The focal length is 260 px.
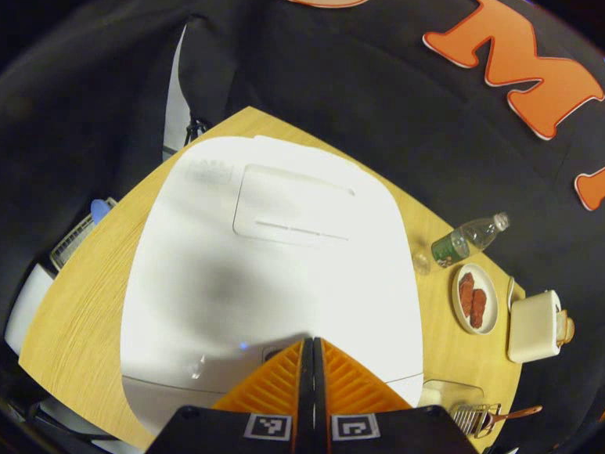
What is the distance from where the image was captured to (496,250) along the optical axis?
1.951 feet

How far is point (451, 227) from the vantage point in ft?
2.020

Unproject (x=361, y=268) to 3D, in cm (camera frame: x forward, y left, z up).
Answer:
(21.0, -5.1, -4.0)

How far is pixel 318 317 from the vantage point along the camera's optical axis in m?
0.171

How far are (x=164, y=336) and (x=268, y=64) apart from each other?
73.4 centimetres

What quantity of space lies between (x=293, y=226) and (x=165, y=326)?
13.4cm

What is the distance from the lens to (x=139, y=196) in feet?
1.322

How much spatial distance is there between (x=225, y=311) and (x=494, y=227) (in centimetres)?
41.2

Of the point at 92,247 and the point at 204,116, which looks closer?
the point at 92,247

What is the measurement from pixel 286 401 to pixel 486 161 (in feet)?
2.079

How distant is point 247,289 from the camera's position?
0.165 m

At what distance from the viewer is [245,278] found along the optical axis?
169mm

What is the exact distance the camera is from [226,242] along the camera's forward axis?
0.586 ft

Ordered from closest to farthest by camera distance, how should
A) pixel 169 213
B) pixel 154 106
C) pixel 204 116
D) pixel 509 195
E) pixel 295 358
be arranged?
pixel 295 358 < pixel 169 213 < pixel 509 195 < pixel 154 106 < pixel 204 116

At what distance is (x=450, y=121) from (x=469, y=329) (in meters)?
0.524

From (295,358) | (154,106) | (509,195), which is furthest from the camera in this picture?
(154,106)

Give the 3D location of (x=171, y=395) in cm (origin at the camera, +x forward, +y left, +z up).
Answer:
(10.0, 7.9, -11.0)

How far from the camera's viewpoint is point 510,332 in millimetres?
480

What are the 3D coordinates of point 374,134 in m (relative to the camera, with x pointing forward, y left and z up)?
(0.571, -0.178, 0.267)

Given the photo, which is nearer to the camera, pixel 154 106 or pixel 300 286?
pixel 300 286

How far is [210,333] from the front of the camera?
0.447 ft

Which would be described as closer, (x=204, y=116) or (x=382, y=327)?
(x=382, y=327)

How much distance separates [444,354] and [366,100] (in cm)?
65.9
